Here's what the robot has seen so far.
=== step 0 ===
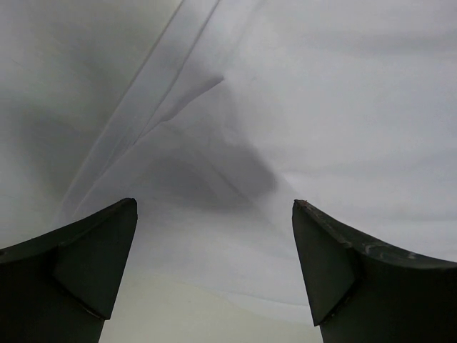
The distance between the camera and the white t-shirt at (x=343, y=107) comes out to 166 millimeters.
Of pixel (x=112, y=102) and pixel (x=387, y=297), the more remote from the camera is pixel (x=112, y=102).
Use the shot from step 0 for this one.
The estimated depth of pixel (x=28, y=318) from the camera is 71 millimeters.
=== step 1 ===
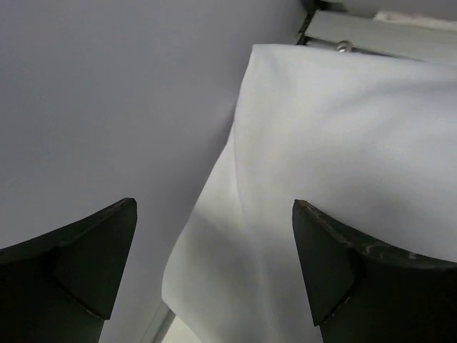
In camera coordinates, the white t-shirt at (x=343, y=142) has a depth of 176 millimeters.
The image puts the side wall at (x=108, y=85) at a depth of 144 millimeters.
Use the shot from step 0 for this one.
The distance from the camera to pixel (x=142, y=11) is 123 millimeters.
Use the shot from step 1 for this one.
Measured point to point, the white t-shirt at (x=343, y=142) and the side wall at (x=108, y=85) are 141 millimeters apart.
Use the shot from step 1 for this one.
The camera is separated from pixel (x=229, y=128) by 232 millimeters.
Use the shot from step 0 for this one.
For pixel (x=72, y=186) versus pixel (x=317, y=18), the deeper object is pixel (x=72, y=186).
